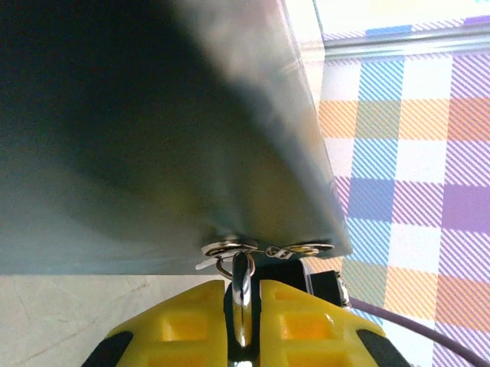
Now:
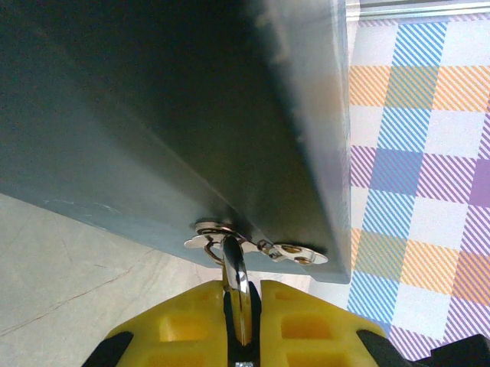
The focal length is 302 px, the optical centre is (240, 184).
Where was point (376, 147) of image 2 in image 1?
[350, 176]
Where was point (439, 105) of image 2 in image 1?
[404, 135]
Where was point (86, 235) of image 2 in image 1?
[46, 291]
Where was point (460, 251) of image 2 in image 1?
[438, 274]
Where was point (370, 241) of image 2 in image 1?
[352, 269]
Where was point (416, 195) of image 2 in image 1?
[392, 221]
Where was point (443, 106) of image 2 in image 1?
[408, 136]
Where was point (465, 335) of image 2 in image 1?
[454, 363]
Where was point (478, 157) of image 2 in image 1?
[445, 183]
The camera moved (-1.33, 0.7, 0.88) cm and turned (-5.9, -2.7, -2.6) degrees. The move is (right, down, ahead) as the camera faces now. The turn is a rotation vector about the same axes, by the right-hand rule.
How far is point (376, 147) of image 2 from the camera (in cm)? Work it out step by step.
Match in image 1: (350, 176)
Lens distortion: small
Corrected for the turn = (350, 176) rotated by (5.9, 2.7, 2.6) degrees = (368, 150)
Disparity in x = 368 - 376 = -8 px, too small to triangulate
Depth ~ 63.5 cm
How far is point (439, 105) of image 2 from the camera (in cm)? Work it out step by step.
Match in image 1: (404, 135)
Lens distortion: small
Corrected for the turn = (404, 135) rotated by (5.9, 2.7, 2.6) degrees = (430, 109)
Disparity in x = 430 - 439 = -9 px, too small to triangulate
Depth ~ 59.1 cm
